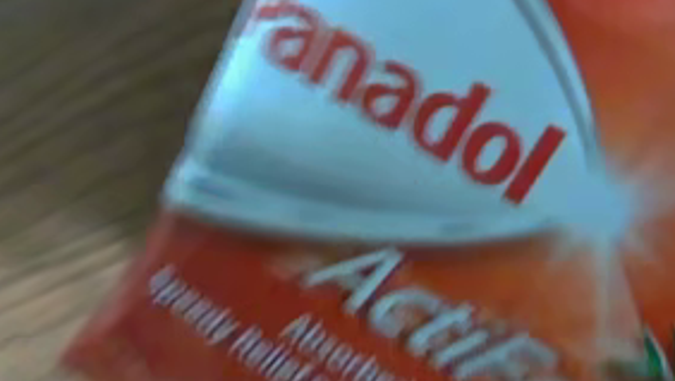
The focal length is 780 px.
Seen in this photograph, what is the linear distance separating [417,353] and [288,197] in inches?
0.89

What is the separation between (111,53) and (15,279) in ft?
0.159

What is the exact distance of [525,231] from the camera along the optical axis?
8.3 centimetres

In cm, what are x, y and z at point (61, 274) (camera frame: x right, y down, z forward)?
(-5.1, 1.6, 14.3)

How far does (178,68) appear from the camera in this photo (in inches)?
5.06

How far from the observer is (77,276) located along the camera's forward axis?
14.2cm

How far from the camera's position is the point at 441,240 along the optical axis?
8.5 cm

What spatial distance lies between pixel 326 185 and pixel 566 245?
26 mm

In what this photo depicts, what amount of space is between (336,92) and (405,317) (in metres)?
0.026

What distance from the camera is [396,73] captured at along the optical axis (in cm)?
8.2

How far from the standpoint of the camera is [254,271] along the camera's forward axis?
3.58 inches

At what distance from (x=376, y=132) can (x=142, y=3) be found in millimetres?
63

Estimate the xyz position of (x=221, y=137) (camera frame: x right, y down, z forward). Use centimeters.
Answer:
(-1.4, -0.6, 9.0)

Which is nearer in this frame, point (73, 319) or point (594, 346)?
point (594, 346)

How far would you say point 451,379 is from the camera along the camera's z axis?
0.087 metres

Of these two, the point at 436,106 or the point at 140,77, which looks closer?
the point at 436,106

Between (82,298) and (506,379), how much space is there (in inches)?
3.41

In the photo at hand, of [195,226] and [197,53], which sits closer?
[195,226]

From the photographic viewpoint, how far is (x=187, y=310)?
0.095 m

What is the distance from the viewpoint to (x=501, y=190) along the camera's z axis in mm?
82

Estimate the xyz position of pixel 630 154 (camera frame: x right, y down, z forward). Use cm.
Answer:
(2.9, -0.4, 7.9)
